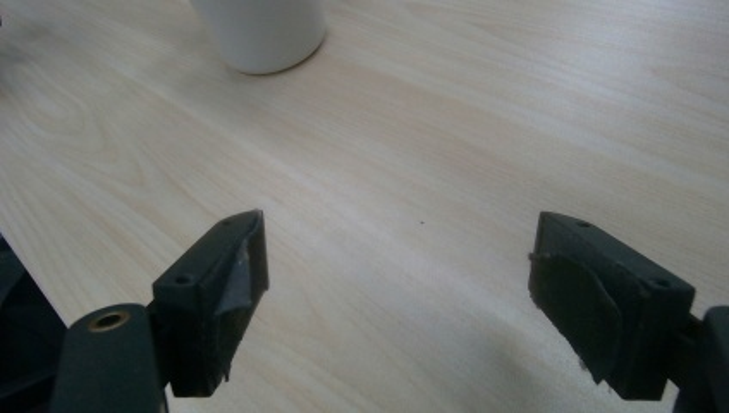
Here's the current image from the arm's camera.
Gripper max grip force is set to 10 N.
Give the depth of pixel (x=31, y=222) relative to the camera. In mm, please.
193 mm
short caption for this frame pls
Robot gripper above a wood-grain tabletop
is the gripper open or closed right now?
It's open, with a wide gap between the two fingers.
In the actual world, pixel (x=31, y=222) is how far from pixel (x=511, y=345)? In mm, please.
236 mm
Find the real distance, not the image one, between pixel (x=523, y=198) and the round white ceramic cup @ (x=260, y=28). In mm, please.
165 mm
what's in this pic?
Two black gripper fingers are over a light wood-grain surface, with the bottom of a whitish round container at the top edge.
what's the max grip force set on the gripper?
10 N
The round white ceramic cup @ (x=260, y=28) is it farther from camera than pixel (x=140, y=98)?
No
